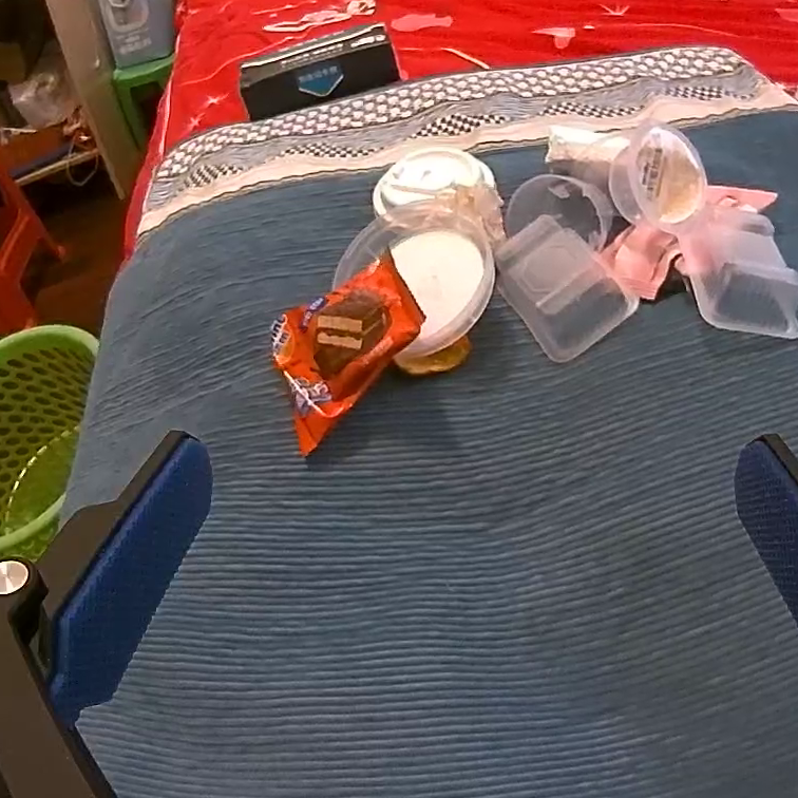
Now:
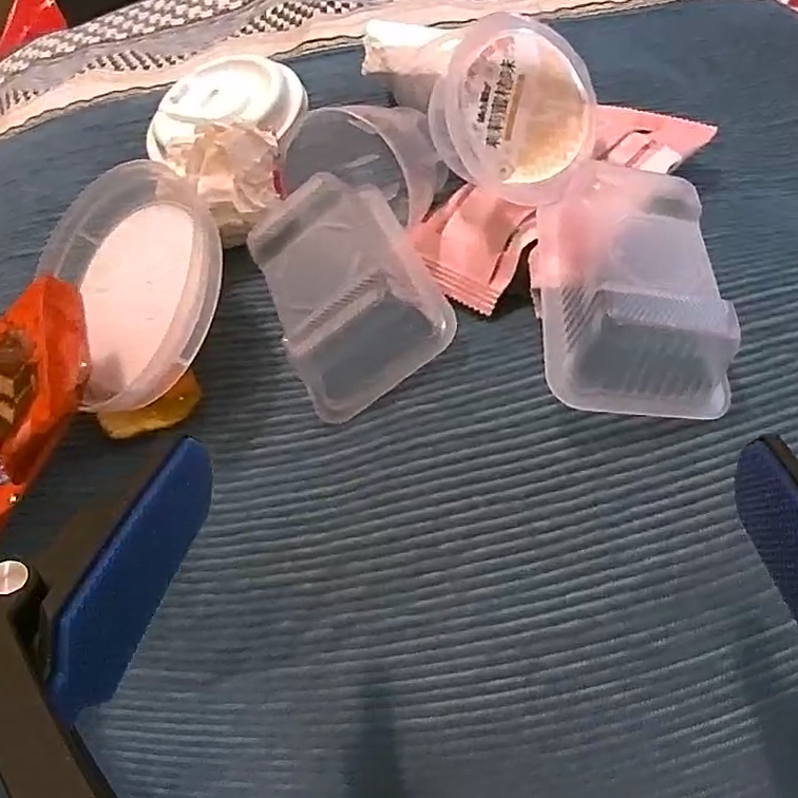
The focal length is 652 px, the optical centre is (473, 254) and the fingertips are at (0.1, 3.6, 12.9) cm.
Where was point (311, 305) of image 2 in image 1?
[548, 289]
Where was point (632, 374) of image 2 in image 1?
[747, 308]
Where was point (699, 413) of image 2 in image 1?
[784, 334]
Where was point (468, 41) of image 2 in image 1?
[633, 136]
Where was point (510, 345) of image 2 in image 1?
[668, 313]
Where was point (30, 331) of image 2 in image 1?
[375, 289]
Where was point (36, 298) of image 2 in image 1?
[376, 271]
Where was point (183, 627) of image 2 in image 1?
[466, 491]
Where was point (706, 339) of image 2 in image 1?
[785, 287]
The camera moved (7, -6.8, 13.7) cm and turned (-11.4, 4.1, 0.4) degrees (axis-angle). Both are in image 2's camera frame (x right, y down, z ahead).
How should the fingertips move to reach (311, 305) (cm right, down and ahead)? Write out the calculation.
Match in image 1: (548, 289)
Lens distortion: small
Corrected for the turn = (548, 289) rotated by (11.4, -4.1, -0.4) degrees = (501, 158)
Shift in x = 501 - 311 = 190 px
Pixels from centre = 501 - 473 = 28 px
Depth = (focal length × move right - pixels from centre × move ahead) / shift = (652 × 7 - 28 × 13.7) / 190 = (4564 - 383.6) / 190 = 4180.4 / 190 = 22.0 cm
Right of the camera = (x - centre x) × depth / focal length = (311 - 473) × 22.0 / 652 = -5.5 cm
Down from the camera = (y - centre y) × depth / focal length = (305 - 254) × 22.0 / 652 = 1.7 cm
Offset = (right, down, depth) - fingertips = (-5.5, 1.7, 22.0) - (0.1, 3.6, 12.9) = (-5.6, -1.9, 9.1) cm
Between the fingers? no
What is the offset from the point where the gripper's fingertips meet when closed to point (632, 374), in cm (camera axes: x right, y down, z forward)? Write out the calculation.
Match in image 1: (747, 308)
Lens distortion: noticeable, but triangulation still works here
Corrected for the turn = (747, 308) rotated by (11.4, -4.1, -0.4) degrees = (694, 176)
Shift in y = 176 - 374 = -198 px
Pixels from centre = 176 - 254 = -78 px
Depth = (focal length × move down - pixels from centre × move ahead) / shift = (652 × (-6.8) - (-78) × 13.7) / (-198) = (-4433.6 - (-1068.6)) / (-198) = -3365 / (-198) = 17.0 cm
Right of the camera ≈ 4.3 cm
Down from the camera ≈ 3.2 cm
Offset = (right, down, depth) - fingertips = (4.3, 3.2, 17.0) - (0.1, 3.6, 12.9) = (4.2, -0.4, 4.1) cm
Between the fingers? no
